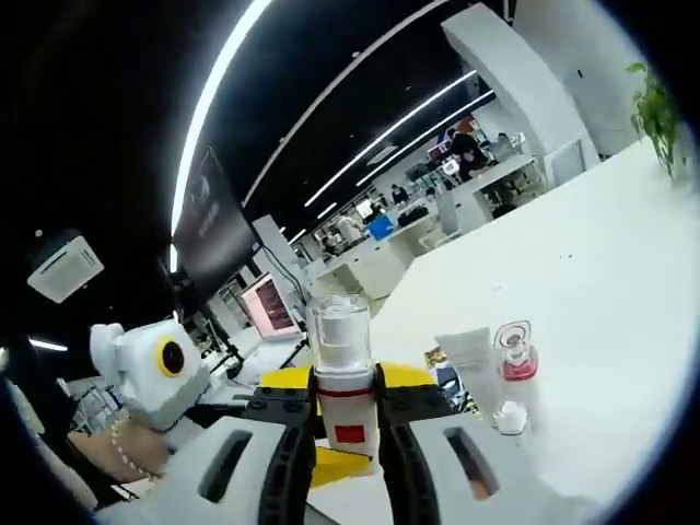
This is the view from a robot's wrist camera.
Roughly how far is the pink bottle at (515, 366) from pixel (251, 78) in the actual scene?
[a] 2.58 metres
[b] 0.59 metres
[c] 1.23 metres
[a] 2.58 metres

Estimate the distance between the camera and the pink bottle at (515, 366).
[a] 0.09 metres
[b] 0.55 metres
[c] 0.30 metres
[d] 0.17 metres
[d] 0.17 metres

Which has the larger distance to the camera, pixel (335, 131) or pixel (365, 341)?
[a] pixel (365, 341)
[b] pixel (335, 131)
[b] pixel (335, 131)

